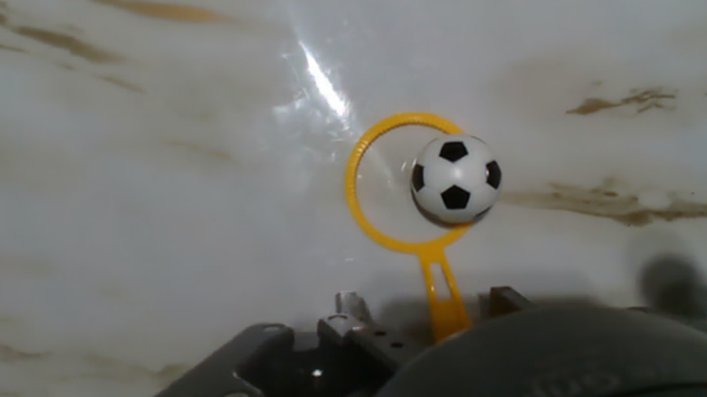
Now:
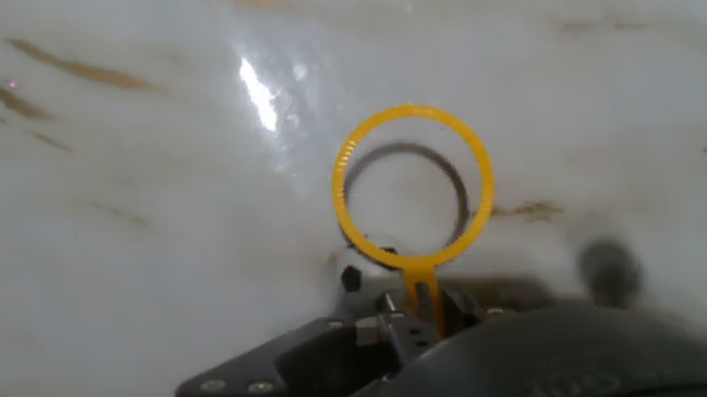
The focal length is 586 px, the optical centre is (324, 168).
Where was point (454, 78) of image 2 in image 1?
out of view
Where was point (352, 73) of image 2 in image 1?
out of view
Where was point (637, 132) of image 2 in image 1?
out of view
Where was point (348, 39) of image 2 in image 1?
out of view
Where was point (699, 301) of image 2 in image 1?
out of view
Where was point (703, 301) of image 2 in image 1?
out of view
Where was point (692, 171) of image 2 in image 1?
out of view
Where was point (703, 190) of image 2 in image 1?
out of view
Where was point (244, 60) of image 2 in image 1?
out of view
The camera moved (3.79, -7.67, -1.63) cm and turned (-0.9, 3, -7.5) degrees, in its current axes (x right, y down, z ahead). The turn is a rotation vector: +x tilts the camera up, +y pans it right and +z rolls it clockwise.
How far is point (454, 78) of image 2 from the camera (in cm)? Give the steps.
Match in image 1: out of view, so can't triangulate
Depth by eye ≈ 27.6 cm
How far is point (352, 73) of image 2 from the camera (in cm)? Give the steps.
Match in image 1: out of view, so can't triangulate
Depth by eye ≈ 27.6 cm
